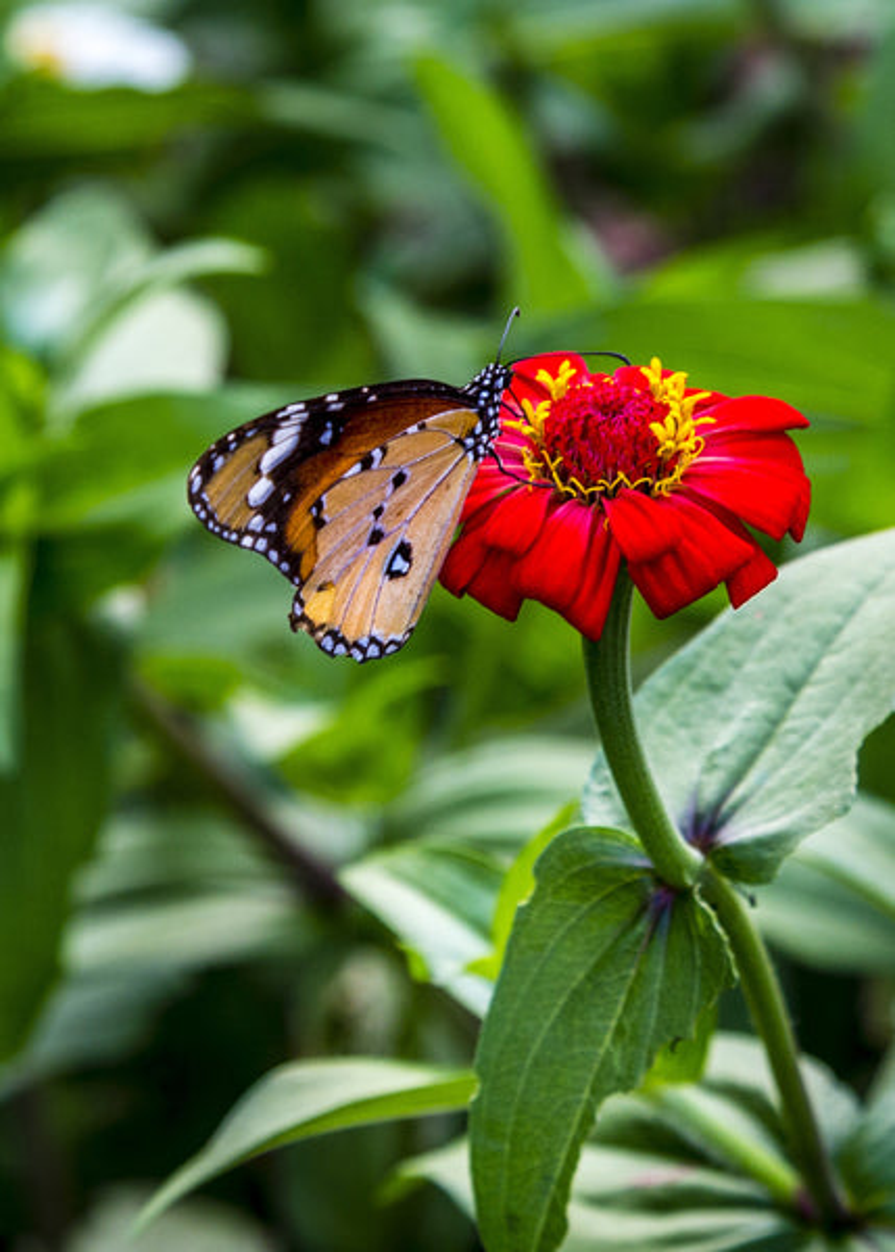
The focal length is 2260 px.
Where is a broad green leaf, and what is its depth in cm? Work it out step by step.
Location: (318, 1113)
Opposite edges: (142, 1217), (464, 1071)
Apparent span = sqrt((464 - 142)^2 + (1217 - 1071)^2) = 354 px
True span: about 6.5 cm
Depth = focal length * true span / apparent span = 2260 * 6.5 / 354 = 41.5 cm
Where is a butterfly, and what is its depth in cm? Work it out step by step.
Location: (355, 497)
Opposite edges: (268, 560), (510, 376)
Apparent span = sqrt((510 - 268)^2 + (560 - 376)^2) = 304 px
True span: about 4.9 cm
Depth = focal length * true span / apparent span = 2260 * 4.9 / 304 = 36.4 cm
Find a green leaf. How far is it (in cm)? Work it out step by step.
Location: (578, 1021)
Opposite edges: (491, 1250), (641, 850)
Apparent span = sqrt((641 - 491)^2 + (1250 - 850)^2) = 427 px
True span: about 6.8 cm
Depth = focal length * true span / apparent span = 2260 * 6.8 / 427 = 36.0 cm
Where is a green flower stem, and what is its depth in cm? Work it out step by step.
Location: (710, 885)
Opposite edges: (622, 572), (841, 1223)
Apparent span = sqrt((841 - 622)^2 + (1223 - 572)^2) = 687 px
True span: about 11.0 cm
Depth = focal length * true span / apparent span = 2260 * 11.0 / 687 = 36.2 cm
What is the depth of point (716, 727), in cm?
39.4
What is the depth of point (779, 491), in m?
0.33
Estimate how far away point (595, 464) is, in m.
0.35
